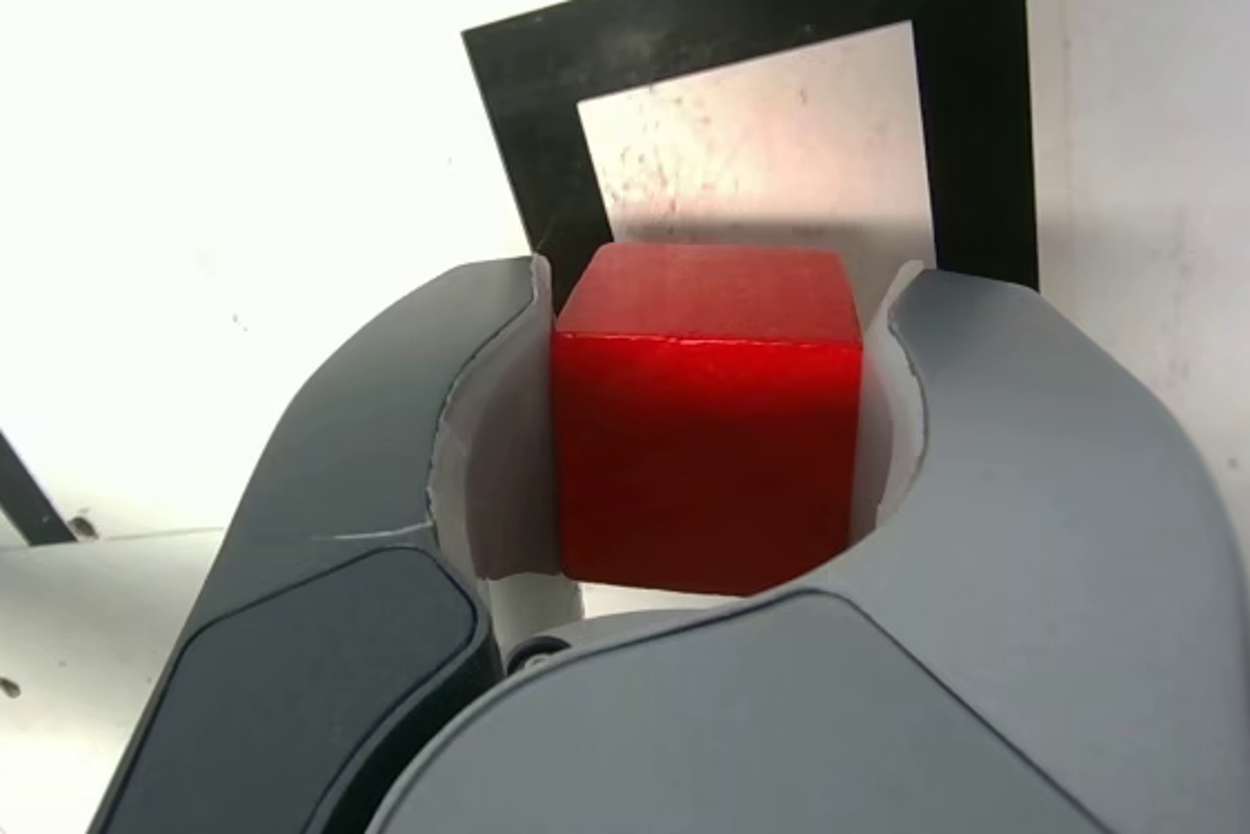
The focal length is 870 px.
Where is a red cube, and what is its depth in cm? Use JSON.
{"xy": [703, 359], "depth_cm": 11.0}
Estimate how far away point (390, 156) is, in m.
0.18
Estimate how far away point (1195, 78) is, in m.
0.14
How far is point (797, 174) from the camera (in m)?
0.17
